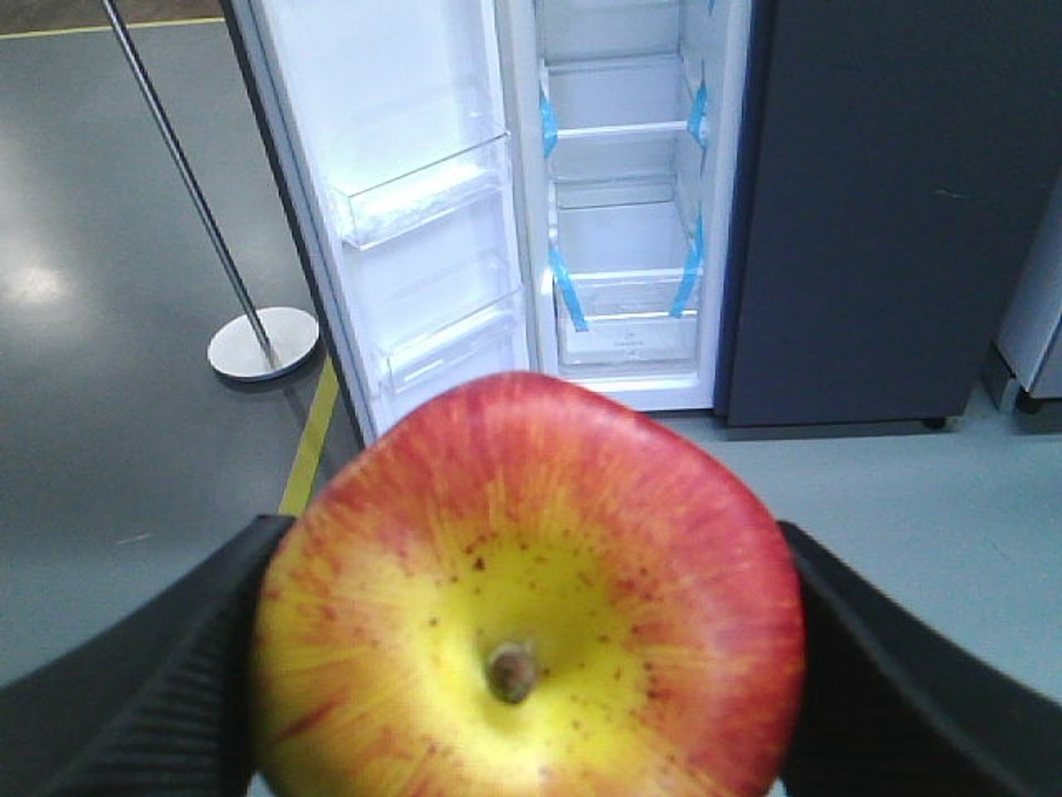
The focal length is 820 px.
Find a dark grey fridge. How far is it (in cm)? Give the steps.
Pixel: (880, 200)
Opposite edges: (291, 220), (1039, 220)
Size in the image = 1039 − 291 = 748 px
True size ≈ 119.8 cm
Depth = focal length × true size / size in the image = 820 × 119.8 / 748 = 131.3 cm
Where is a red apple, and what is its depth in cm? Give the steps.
Pixel: (531, 600)
Opposite edges: (264, 584), (798, 584)
Size in the image = 798 − 264 = 534 px
True size ≈ 6.2 cm
Depth = focal length × true size / size in the image = 820 × 6.2 / 534 = 9.5 cm
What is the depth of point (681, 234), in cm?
180.5
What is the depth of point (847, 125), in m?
1.263
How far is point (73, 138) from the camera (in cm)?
324.6
